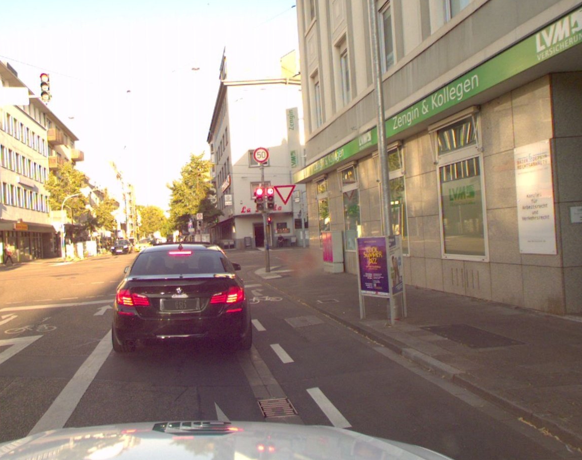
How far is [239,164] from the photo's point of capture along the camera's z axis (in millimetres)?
47053

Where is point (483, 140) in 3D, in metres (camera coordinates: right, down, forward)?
(3.03, -1.46, 8.90)

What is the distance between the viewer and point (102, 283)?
633 inches

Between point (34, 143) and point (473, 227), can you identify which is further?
point (34, 143)

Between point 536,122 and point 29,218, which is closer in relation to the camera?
point 536,122

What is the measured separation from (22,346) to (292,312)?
4.83 m

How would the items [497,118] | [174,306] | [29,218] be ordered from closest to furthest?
[174,306], [497,118], [29,218]

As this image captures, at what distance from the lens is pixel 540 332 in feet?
21.2

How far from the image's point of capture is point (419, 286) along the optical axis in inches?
443

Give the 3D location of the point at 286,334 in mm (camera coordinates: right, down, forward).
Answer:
(-133, 1552, 7410)

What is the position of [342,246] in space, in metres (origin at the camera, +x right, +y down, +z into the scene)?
(1.44, 0.52, 15.94)

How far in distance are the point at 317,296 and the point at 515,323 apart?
4.33m

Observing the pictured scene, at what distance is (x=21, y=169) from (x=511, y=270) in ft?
140

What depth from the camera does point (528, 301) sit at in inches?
320

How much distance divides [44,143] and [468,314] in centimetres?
5118

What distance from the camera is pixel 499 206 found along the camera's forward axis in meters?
8.64

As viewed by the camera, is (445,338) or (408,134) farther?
(408,134)

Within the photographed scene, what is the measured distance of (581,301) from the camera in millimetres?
7514

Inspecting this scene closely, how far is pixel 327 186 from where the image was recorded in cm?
1725

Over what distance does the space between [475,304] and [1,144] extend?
38294 mm

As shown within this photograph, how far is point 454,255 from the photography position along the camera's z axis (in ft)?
32.6

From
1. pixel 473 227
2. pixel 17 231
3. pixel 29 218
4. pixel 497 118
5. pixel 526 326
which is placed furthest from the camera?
pixel 29 218

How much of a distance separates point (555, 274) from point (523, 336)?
169 cm
